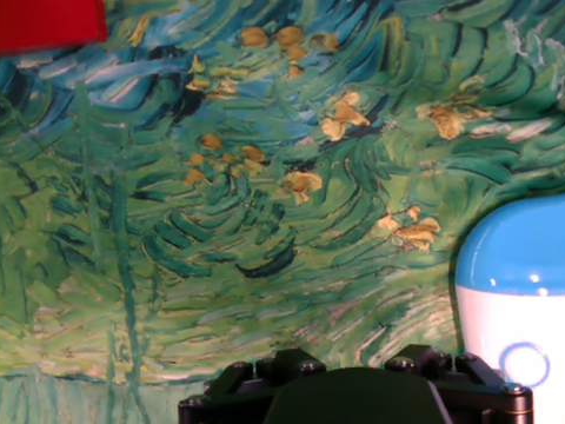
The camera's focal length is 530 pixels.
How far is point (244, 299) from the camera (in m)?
0.33
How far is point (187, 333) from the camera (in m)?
0.33
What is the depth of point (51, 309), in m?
0.33
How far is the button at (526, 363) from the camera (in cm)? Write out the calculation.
Actual size ≈ 2.7 cm
Opposite edges: (502, 355), (549, 371)
Size in the image = √((549 − 502)² + (371 − 355)²) = 50 px
Depth = focal length × actual size ÷ size in the image = 530 × 2.7 ÷ 50 = 28.6 cm
